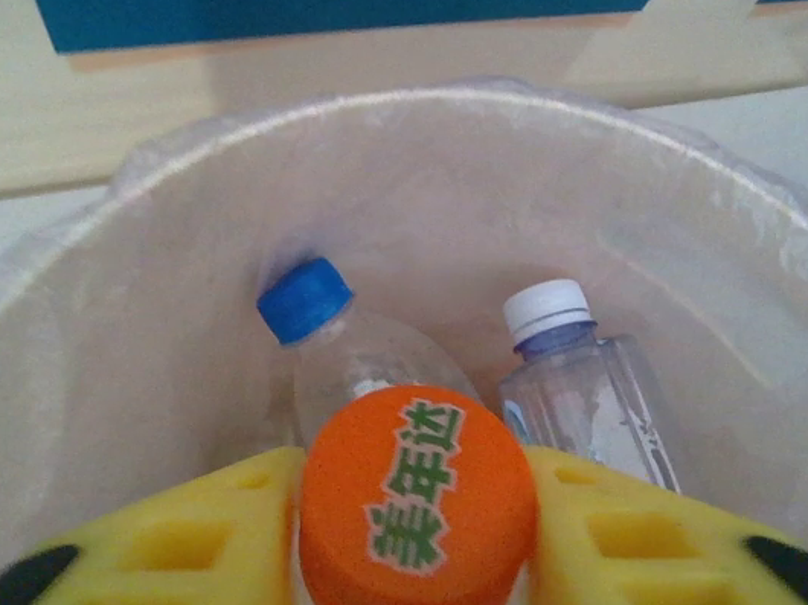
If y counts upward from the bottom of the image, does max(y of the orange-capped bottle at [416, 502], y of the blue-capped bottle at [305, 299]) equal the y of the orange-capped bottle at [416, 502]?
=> No.
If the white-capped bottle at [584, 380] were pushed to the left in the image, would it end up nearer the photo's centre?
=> Yes.
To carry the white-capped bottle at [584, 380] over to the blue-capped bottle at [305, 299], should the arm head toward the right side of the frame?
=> No.
